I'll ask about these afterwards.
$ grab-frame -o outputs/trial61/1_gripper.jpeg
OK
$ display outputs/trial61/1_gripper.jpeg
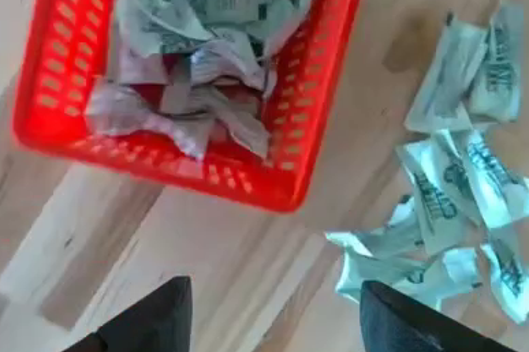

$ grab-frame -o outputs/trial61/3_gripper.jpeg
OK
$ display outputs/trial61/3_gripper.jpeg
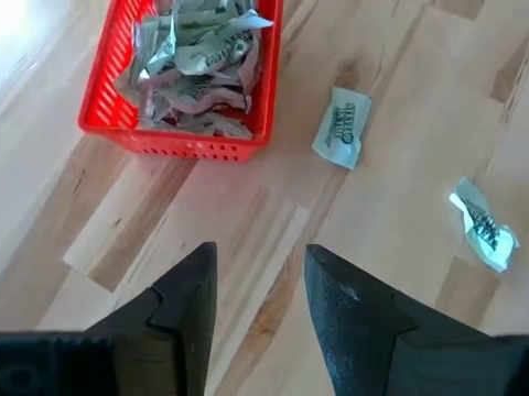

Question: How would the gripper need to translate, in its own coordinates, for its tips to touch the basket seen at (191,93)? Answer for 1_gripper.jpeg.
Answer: To bring the fingertips to the basket seen at (191,93), the gripper must move 34 mm to the left, 43 mm up and 119 mm forward.

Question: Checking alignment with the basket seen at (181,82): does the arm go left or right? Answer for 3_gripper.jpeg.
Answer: Relative to the end effector, the basket seen at (181,82) falls on the left.

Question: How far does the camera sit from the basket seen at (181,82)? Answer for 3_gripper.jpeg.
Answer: The camera sees the basket seen at (181,82) at a depth of 246 mm.

